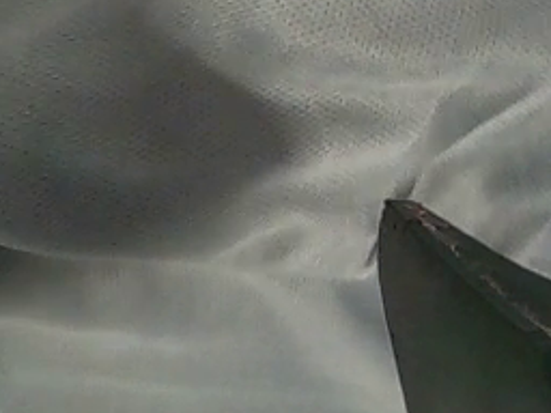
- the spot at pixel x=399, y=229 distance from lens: 6 inches.
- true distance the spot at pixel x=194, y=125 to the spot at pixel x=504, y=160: 4 inches.
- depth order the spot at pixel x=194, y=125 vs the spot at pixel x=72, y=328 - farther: The spot at pixel x=72, y=328.
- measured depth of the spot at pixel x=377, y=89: 7 inches.
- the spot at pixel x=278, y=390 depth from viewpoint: 10 inches.
